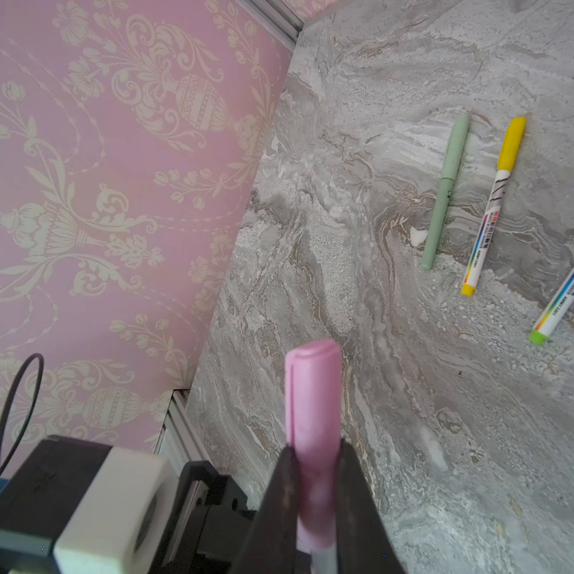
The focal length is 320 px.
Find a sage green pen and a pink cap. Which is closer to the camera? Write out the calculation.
Sage green pen: pixel (447, 194), depth ~ 29.7 cm
Pink cap: pixel (311, 388), depth ~ 8.1 cm
Compare the depths: 8.1 < 29.7
Answer: pink cap
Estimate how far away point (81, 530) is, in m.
0.09
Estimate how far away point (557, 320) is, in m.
0.22
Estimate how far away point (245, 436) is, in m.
0.46
